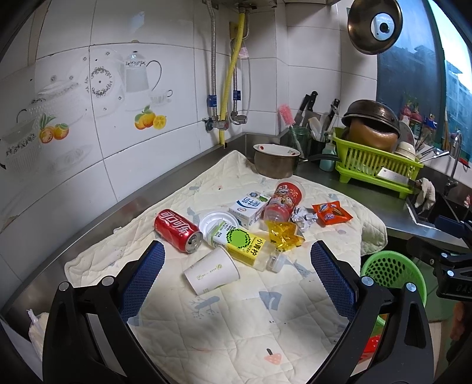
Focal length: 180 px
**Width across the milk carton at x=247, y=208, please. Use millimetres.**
The milk carton at x=247, y=208: about 68 millimetres.

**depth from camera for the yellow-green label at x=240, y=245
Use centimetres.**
Looks like 34.3 centimetres.

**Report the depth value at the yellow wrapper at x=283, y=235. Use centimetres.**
That's 35.5 centimetres.

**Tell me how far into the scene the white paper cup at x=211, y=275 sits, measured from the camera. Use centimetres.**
28.1 centimetres, roughly.

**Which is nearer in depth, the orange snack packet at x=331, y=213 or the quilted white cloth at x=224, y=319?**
The quilted white cloth is in front.

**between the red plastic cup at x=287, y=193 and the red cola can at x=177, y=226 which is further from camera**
Looks like the red plastic cup.

